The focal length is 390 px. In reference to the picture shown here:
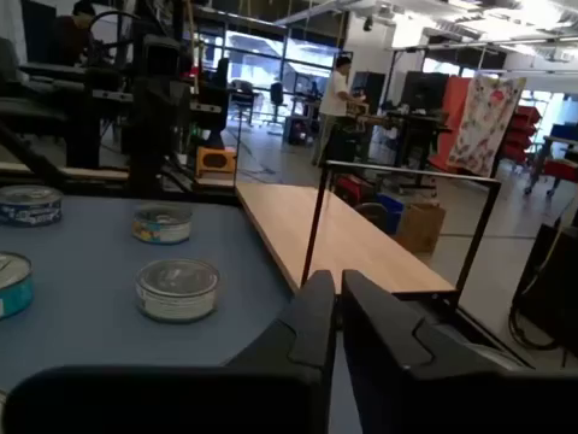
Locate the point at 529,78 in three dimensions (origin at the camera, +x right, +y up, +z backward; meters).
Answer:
(2.825, 1.619, -4.501)

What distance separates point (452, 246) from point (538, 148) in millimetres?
2256

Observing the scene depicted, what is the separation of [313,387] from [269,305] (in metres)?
0.415

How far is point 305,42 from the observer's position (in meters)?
4.633

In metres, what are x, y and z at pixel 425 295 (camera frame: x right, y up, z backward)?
(0.155, -0.089, -0.438)

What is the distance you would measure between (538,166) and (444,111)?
119.0 centimetres

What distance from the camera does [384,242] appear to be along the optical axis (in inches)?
21.97

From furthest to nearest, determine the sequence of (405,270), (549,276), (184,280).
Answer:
(549,276) > (405,270) > (184,280)

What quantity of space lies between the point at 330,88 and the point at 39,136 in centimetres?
353.9

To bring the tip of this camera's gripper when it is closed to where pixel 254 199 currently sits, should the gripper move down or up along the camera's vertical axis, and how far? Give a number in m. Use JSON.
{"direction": "up", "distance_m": 0.048}

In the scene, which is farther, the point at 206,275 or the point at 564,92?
the point at 564,92

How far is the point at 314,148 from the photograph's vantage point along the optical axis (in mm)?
4480

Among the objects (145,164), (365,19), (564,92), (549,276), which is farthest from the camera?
(365,19)

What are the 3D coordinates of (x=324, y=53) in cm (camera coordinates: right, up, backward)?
(42.7, 194.3, -466.1)

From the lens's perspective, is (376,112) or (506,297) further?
(376,112)

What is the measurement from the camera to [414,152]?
4667mm

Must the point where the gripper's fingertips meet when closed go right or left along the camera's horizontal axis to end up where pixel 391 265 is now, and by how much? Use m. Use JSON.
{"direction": "right", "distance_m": 0.115}

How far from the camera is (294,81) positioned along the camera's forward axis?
4.666m

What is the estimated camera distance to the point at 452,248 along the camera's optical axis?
3.144 metres

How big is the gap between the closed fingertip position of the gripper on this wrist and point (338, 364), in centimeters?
27.9

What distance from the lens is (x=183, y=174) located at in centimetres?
77.5

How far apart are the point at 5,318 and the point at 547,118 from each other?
5164 mm

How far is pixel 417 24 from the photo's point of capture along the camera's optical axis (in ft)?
15.118

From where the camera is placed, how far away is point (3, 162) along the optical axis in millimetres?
785

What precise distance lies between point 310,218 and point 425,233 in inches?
110.62

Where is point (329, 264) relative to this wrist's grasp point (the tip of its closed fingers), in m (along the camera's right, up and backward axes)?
(0.034, -0.037, -0.350)

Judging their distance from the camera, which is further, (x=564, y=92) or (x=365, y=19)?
(x=365, y=19)
